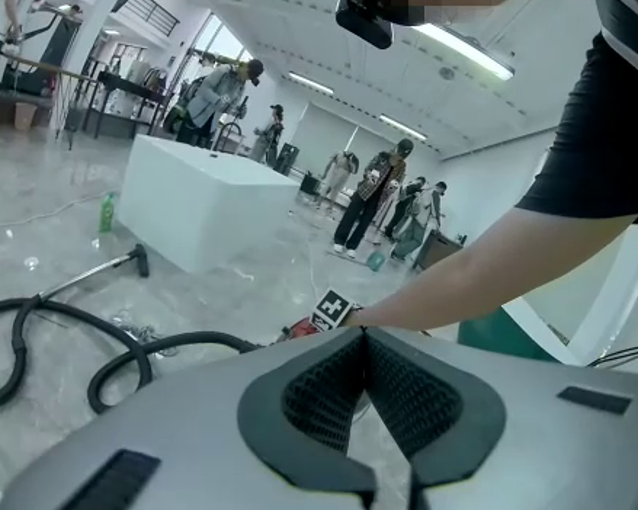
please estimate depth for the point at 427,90 282.6 centimetres
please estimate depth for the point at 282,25 274.0 centimetres
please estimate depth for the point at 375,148 474.6 centimetres
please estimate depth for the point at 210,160 137.8 centimetres
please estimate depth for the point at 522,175 211.0 centimetres
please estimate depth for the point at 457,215 357.4 centimetres
